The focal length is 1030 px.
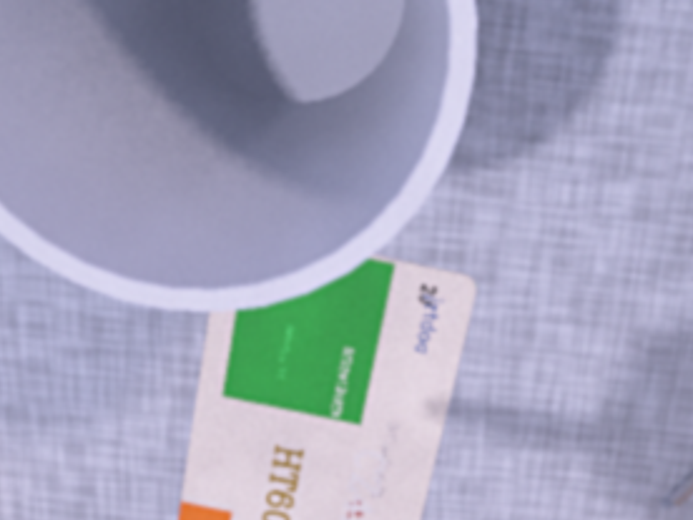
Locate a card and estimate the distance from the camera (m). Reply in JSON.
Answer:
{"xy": [322, 433], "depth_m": 0.230}

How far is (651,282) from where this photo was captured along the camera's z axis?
21.0cm

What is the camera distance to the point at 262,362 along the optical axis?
226 millimetres

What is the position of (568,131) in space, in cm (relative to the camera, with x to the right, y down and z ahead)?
(4.4, -2.5, 20.3)

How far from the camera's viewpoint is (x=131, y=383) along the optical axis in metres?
0.232

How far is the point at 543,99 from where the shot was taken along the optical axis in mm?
201

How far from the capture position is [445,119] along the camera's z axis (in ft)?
0.406

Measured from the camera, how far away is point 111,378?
232mm

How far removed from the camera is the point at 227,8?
0.199m

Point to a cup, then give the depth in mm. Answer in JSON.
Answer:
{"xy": [179, 6], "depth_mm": 200}

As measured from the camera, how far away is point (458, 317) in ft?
0.712
